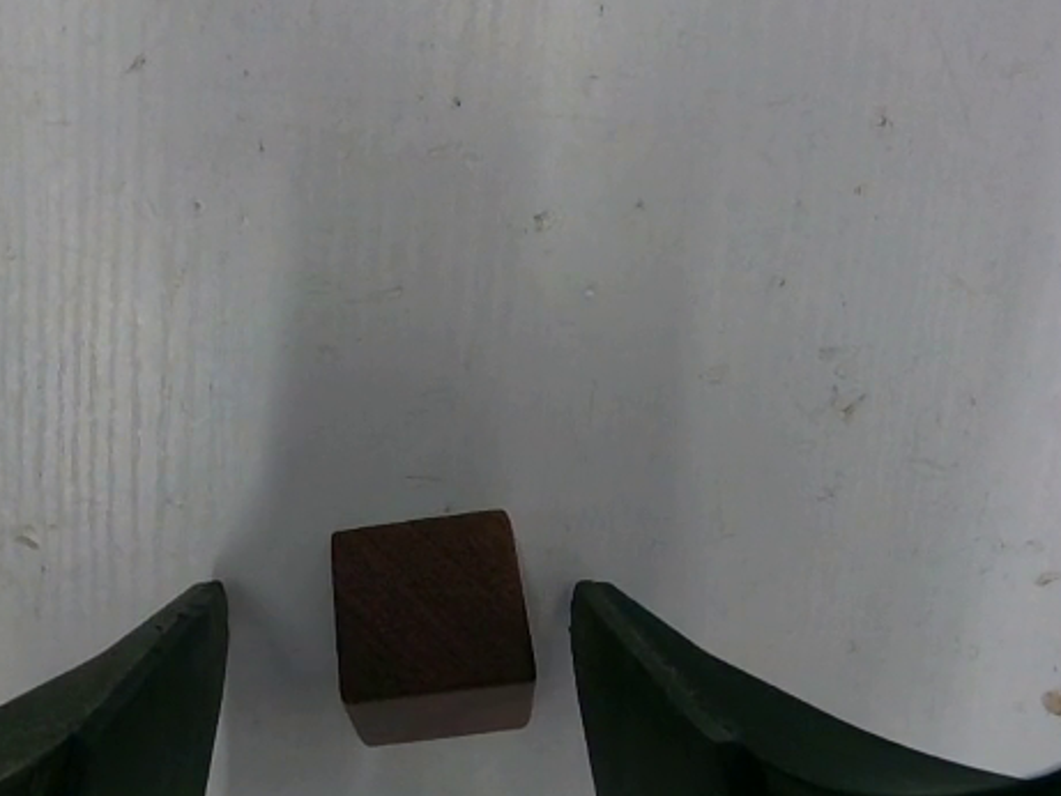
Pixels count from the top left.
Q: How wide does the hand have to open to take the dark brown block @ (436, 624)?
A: Around 2.9 cm, I'd say.
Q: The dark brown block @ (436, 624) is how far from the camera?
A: Looks like 13.8 cm.
